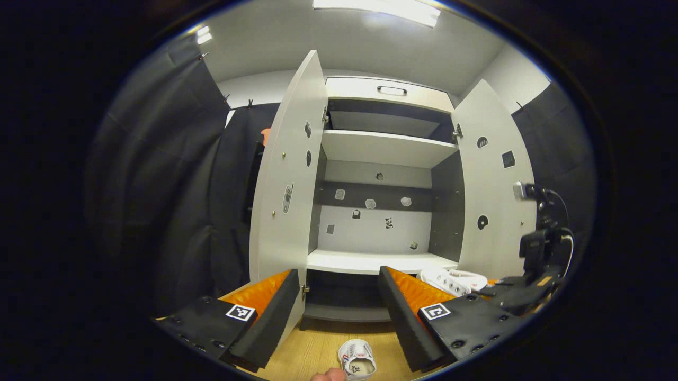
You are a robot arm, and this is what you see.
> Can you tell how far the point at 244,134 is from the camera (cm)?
103.5
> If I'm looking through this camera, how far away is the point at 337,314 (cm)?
44.1
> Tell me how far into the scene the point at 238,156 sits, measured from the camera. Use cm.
98.5
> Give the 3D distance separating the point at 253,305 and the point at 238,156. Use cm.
115.9
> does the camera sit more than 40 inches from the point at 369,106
nope
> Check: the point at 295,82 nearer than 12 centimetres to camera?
nope
